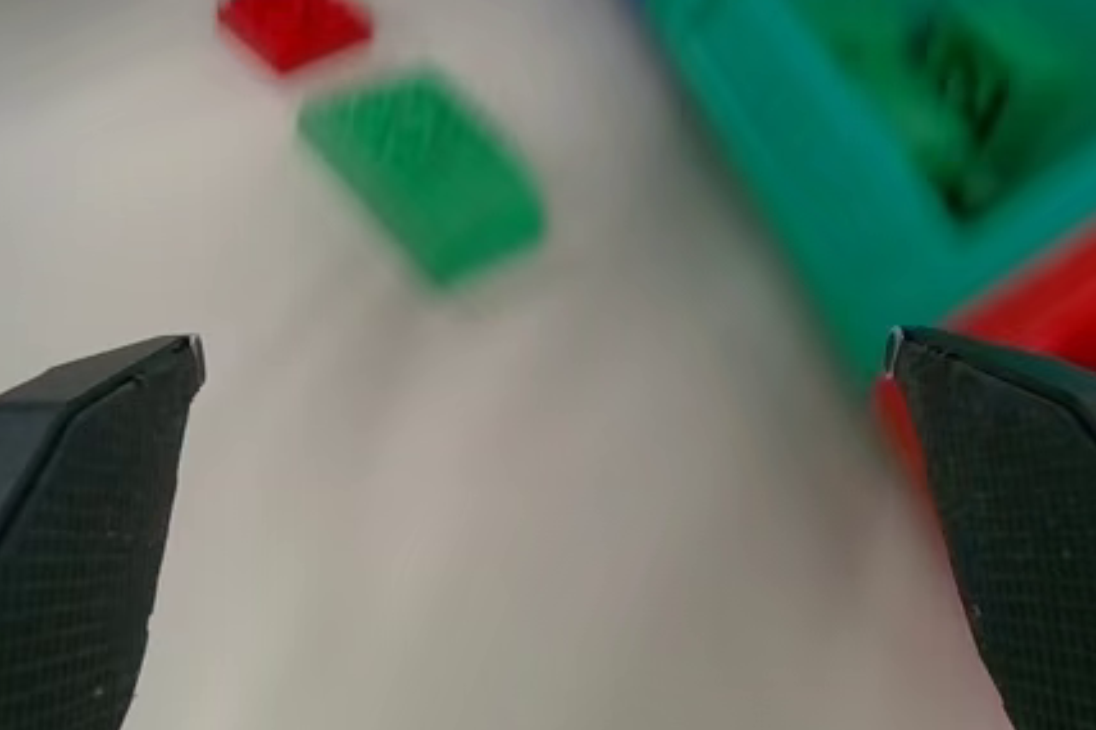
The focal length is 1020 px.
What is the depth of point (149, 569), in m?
0.087
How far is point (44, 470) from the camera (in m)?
0.068
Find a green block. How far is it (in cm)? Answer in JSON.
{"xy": [418, 154], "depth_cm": 23.8}
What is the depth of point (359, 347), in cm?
22.3
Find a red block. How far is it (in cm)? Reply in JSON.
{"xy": [293, 16], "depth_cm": 27.9}
